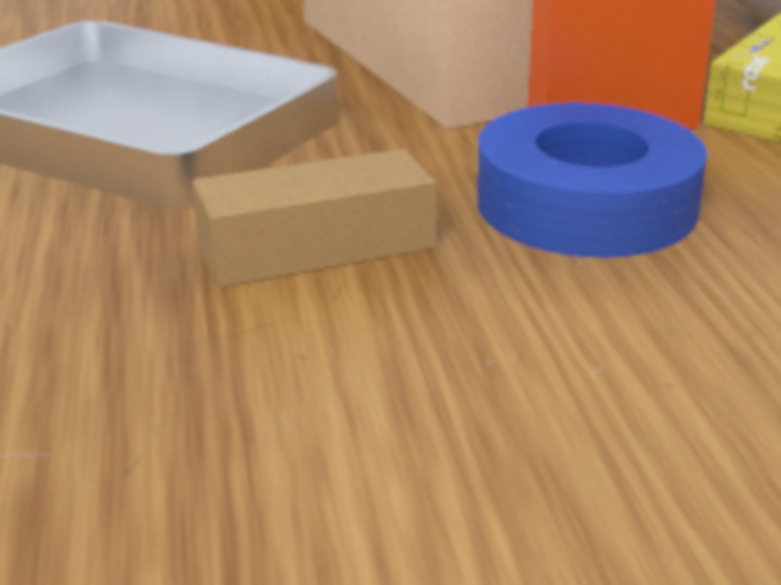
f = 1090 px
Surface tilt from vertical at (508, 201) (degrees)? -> 0
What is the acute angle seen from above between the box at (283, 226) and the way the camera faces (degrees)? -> 71
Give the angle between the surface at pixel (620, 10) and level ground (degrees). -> 90
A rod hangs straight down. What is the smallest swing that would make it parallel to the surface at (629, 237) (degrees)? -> 0
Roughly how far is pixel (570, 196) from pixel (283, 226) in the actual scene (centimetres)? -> 7.3
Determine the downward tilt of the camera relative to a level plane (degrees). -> 31
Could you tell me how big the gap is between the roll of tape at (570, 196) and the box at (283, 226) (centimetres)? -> 1.9
